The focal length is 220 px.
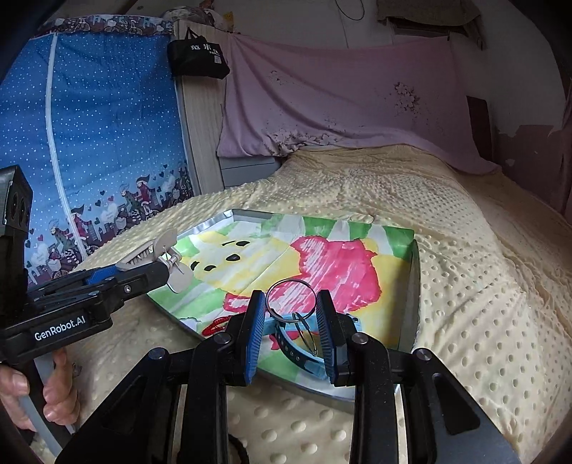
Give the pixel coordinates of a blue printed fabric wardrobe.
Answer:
(89, 125)

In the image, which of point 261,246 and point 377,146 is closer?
point 261,246

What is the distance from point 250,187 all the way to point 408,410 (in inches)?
27.92

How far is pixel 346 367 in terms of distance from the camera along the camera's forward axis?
0.222 ft

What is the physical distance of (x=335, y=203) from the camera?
0.521 metres

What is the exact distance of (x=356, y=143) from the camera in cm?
105.7

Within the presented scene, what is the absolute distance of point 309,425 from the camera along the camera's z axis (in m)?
0.116

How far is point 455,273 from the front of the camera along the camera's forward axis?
0.753ft

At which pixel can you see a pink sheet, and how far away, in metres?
[340,106], 1.205 metres

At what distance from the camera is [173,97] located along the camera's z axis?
930mm

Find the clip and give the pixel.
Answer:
[150,250]

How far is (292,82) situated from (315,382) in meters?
1.685

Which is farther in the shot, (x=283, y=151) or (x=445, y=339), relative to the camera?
(x=283, y=151)

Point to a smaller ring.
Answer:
(304,333)

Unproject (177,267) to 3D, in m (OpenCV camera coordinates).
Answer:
(-0.093, 0.022, 0.169)

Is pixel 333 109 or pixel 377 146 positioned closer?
pixel 377 146

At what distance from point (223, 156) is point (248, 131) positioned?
240 millimetres

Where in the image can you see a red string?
[214,327]

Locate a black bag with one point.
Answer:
(198,59)

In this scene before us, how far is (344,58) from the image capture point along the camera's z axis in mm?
1113

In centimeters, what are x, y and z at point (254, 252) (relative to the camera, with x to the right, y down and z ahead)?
(-5.2, 1.8, 34.1)

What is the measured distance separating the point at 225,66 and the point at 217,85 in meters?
0.272

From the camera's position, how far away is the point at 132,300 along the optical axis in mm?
242
